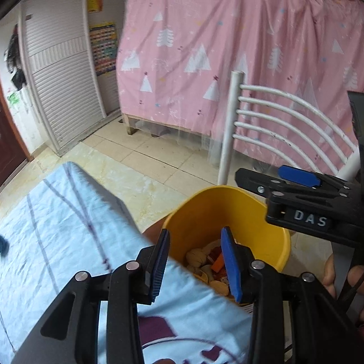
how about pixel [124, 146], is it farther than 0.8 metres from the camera yes
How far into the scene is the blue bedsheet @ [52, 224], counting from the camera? I'd say 0.186 metres.
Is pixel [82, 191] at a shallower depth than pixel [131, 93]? yes
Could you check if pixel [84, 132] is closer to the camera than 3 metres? yes
